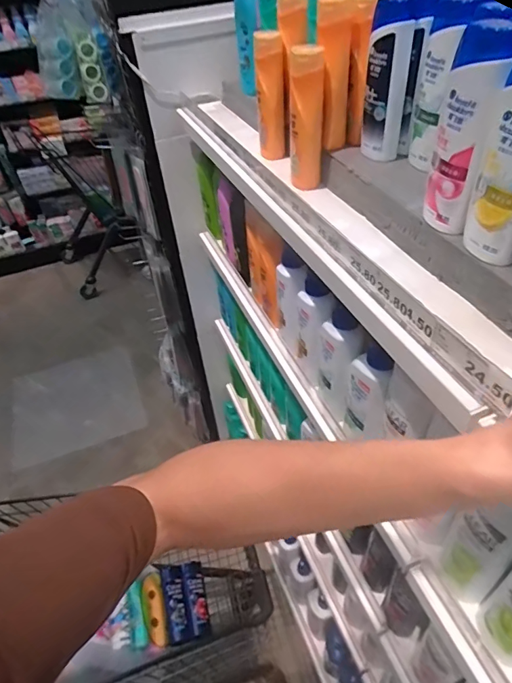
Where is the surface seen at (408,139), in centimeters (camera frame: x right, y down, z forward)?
(19.0, -25.1, 55.2)

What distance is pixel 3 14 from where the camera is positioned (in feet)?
6.627

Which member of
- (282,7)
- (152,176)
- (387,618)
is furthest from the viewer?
(152,176)

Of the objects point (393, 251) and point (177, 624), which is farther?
point (177, 624)

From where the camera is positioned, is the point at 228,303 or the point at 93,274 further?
the point at 93,274

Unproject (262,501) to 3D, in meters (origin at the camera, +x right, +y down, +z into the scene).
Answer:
(0.004, 0.104, 0.289)

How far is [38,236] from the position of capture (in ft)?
8.311

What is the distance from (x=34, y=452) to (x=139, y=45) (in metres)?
1.717

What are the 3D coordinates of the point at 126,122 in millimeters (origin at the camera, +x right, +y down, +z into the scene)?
(-300, -507, 1027)

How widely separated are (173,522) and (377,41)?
527mm

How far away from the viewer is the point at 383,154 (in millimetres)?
554

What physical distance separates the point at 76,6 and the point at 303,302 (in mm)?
742

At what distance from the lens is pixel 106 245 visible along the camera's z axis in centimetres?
235.3

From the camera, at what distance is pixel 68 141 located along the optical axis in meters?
2.242

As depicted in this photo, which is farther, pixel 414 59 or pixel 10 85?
pixel 10 85

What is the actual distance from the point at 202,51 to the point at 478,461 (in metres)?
0.977

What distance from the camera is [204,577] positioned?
3.522 feet

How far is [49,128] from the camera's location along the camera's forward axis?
7.234ft

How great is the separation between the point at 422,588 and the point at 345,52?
645mm

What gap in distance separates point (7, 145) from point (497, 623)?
2624 mm

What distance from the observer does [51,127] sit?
7.207ft

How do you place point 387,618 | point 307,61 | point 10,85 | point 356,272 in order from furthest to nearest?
point 10,85
point 387,618
point 307,61
point 356,272

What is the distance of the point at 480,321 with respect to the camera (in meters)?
0.406
